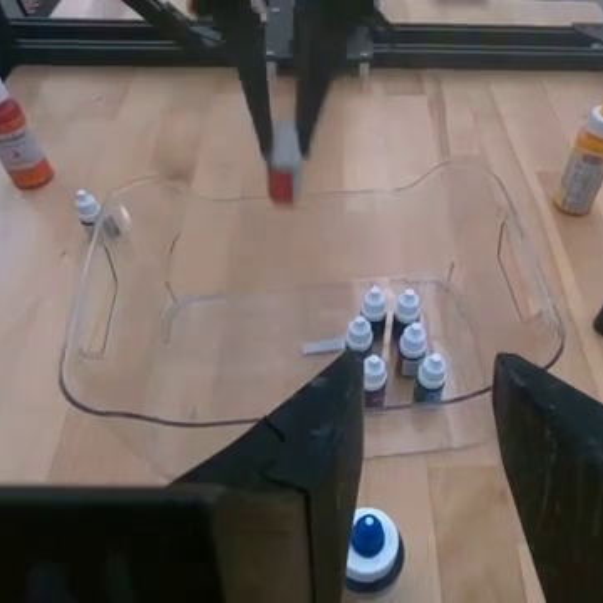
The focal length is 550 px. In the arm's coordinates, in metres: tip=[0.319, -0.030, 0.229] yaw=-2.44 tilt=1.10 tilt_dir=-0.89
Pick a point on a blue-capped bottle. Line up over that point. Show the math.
Blue-capped bottle: pixel (371, 545)
Going straight down, the gripper lands: below the image
Gap right in the image ≈ -0.006 m
Gap up in the image ≈ 0.018 m
Image right, in the arm's axes = (cos(yaw), sin(yaw)) = (cos(-2.44), sin(-2.44)) = (-0.764, -0.645)
Image up, in the arm's axes = (-sin(yaw), cos(yaw)) = (0.645, -0.764)
Move = gap right * image right + gap up * image up = -0.006 * (-0.764, -0.645) + 0.018 * (0.645, -0.764) = (0.016, -0.010) m
Target = tip + move = (0.319, -0.030) + (0.016, -0.010) = (0.335, -0.040) m
Distance to move = sqrt(0.016^2 + (-0.010)^2) = 0.019 m
Lined up before the move (within 0.02 m)? 0.019 < 0.02, so yes
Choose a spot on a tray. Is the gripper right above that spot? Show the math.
Tray: pixel (541, 319)
Going straight down, the gripper lands: below the image
Gap right in the image ≈ 0.126 m
Gap up in the image ≈ 0.216 m
Image right, in the arm's axes = (cos(yaw), sin(yaw)) = (cos(-2.44), sin(-2.44)) = (-0.764, -0.645)
Image up, in the arm's axes = (-sin(yaw), cos(yaw)) = (0.645, -0.764)
Move = gap right * image right + gap up * image up = 0.126 * (-0.764, -0.645) + 0.216 * (0.645, -0.764) = (0.043, -0.246) m
Target = tip + move = (0.319, -0.030) + (0.043, -0.246) = (0.362, -0.276) m
Distance to move = sqrt(0.043^2 + (-0.246)^2) = 0.250 m
Lined up (within 0.02 m)? 0.250 >= 0.02, so no
